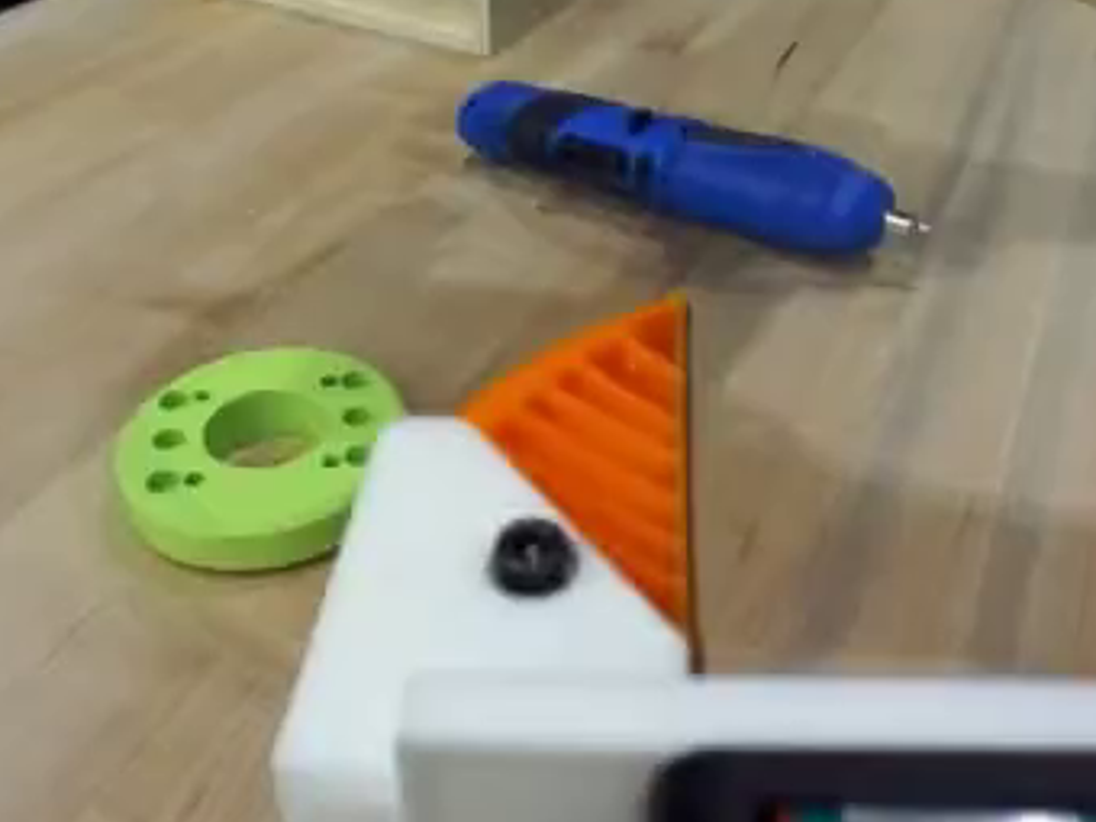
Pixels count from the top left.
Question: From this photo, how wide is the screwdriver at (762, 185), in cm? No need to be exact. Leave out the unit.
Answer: 4

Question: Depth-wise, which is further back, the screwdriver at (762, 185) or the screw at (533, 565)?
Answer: screwdriver

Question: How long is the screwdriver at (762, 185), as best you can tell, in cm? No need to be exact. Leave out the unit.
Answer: 22

